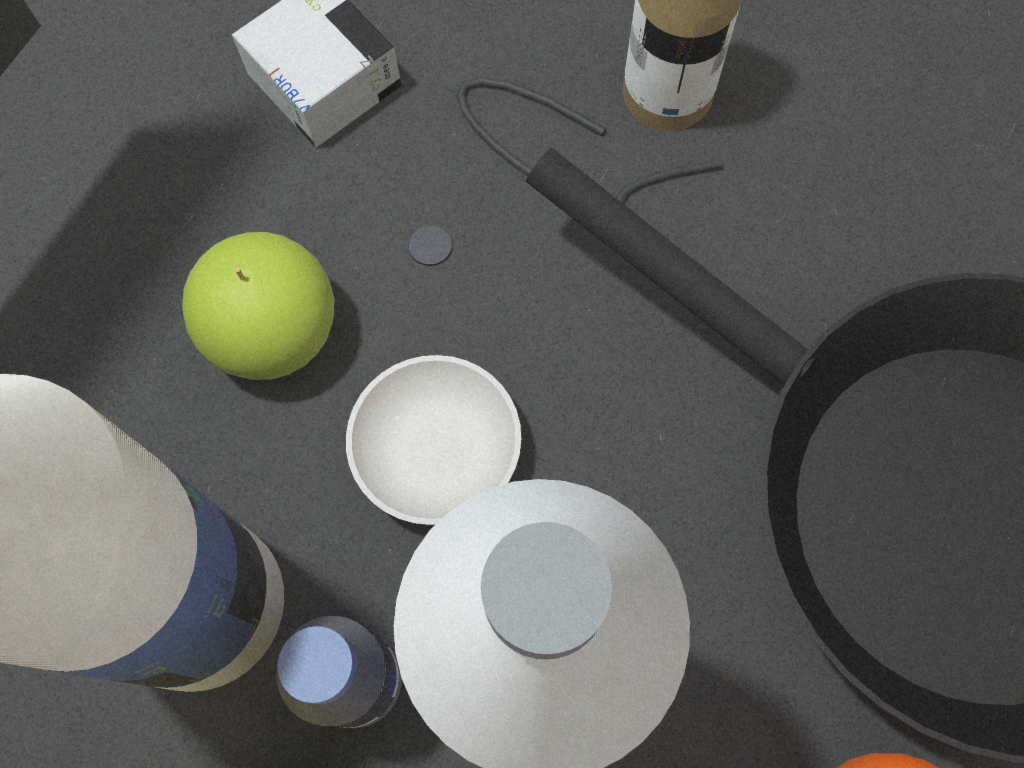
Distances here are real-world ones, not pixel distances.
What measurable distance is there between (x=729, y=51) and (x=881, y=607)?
13.30 inches

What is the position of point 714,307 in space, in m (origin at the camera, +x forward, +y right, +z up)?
(0.547, 0.102, 0.039)

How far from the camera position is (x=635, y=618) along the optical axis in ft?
0.937

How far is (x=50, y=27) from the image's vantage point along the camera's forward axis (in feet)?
2.192

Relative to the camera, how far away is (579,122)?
0.639m

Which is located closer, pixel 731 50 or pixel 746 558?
pixel 746 558

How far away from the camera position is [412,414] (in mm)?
582

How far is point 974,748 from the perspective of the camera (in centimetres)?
48.6

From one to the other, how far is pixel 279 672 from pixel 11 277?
0.315 metres

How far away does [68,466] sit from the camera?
32.0 centimetres

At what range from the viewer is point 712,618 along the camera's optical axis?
0.550 meters

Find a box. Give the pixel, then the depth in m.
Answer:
[318, 63], 0.611 m

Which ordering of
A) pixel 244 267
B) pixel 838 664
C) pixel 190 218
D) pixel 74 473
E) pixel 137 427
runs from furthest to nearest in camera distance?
pixel 190 218 → pixel 137 427 → pixel 244 267 → pixel 838 664 → pixel 74 473

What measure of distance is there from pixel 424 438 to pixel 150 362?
0.160 metres

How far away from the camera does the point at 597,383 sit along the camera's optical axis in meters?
0.590

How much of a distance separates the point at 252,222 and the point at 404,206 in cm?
8.8

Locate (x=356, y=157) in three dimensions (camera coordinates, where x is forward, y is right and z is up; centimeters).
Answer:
(63.7, -9.1, 13.3)
